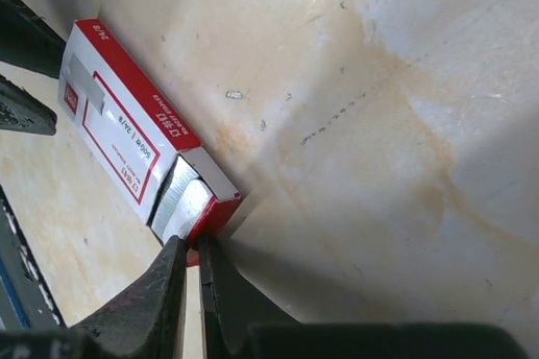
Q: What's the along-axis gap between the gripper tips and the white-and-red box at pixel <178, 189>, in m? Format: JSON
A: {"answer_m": 0.008}
